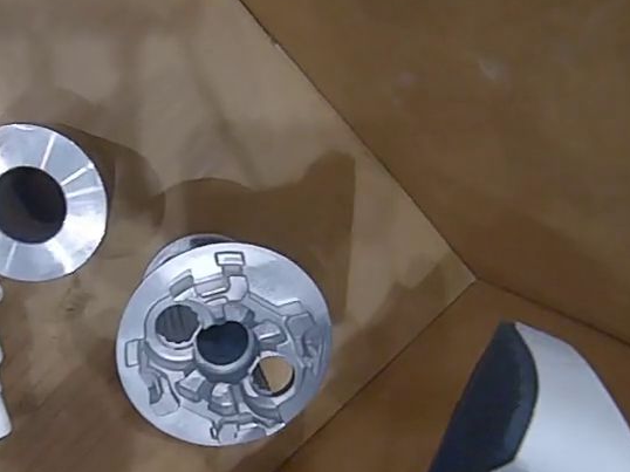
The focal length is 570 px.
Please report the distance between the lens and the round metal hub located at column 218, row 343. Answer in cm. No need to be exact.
around 16 centimeters
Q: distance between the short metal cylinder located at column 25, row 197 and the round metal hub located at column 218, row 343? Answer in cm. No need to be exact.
around 6 centimeters
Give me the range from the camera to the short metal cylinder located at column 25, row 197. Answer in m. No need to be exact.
around 0.14 meters
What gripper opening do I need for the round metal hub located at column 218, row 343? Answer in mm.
around 58 millimeters
